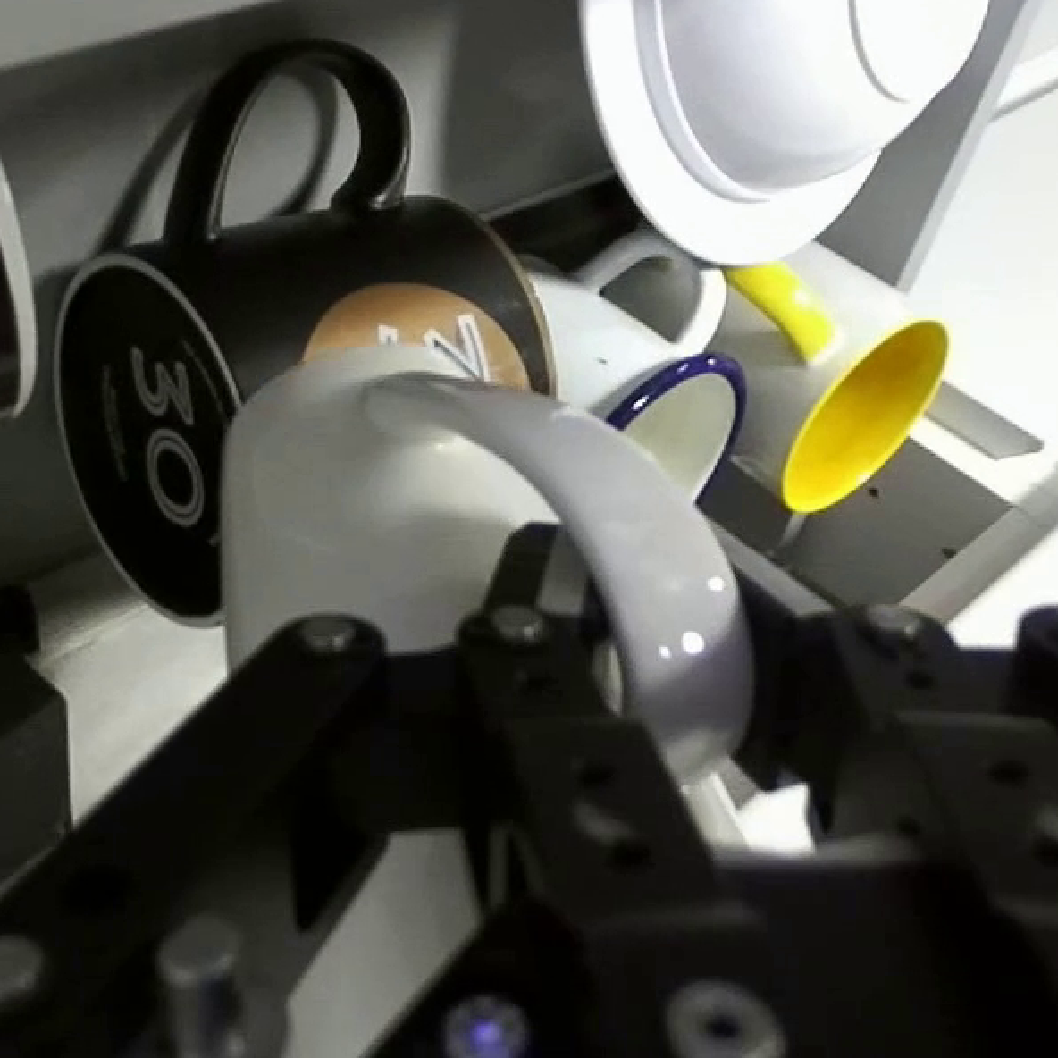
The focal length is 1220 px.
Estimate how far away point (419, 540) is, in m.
0.178
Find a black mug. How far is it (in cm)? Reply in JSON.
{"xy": [204, 308], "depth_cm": 24.9}
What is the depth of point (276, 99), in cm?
30.2
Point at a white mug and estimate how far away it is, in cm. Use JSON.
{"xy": [649, 317], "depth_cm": 39.2}
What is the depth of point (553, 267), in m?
0.401
